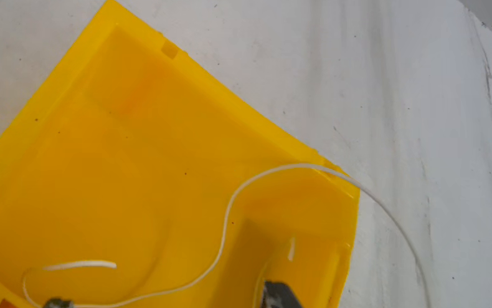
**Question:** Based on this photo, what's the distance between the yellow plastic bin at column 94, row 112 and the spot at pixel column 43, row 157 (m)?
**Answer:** 0.04

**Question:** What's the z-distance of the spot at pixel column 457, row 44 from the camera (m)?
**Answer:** 0.43

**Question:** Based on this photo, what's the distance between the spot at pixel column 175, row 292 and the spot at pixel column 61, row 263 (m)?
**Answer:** 0.06

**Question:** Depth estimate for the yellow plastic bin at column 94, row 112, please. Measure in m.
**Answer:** 0.22

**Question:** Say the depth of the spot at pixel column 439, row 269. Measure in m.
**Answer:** 0.34

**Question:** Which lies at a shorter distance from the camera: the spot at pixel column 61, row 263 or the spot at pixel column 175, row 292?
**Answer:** spot at pixel column 61, row 263

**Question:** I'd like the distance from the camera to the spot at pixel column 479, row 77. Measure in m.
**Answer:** 0.44

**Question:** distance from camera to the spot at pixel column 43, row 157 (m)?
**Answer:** 0.20

